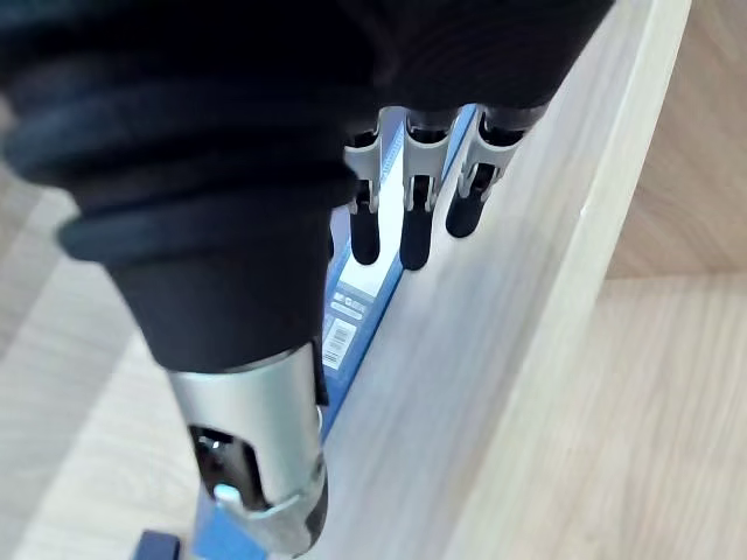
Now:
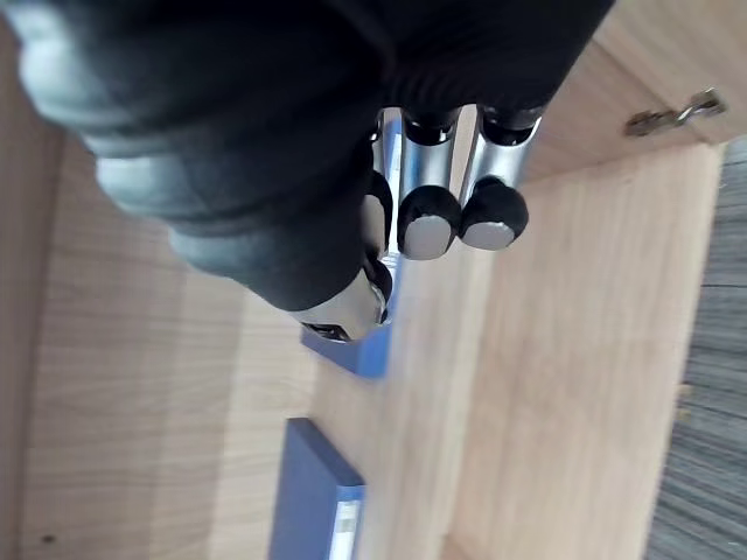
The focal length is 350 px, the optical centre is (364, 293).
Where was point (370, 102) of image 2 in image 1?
on the gripper
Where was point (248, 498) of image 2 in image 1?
out of view
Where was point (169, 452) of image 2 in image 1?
out of view
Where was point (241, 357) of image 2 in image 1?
[103, 406]
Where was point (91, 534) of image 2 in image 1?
out of view
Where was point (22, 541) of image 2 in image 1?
out of view
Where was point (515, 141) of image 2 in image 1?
on the gripper
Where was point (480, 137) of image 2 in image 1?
on the gripper
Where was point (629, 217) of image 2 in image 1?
out of view
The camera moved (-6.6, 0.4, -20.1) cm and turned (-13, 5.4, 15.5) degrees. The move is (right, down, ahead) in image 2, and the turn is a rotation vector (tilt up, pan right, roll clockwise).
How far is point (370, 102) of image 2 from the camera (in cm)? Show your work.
Match in image 1: it moves with the camera, so can't triangulate
Estimated depth ≈ 5.7 cm
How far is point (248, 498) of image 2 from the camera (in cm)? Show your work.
Match in image 1: out of view, so can't triangulate
Estimated depth ≈ 55.7 cm
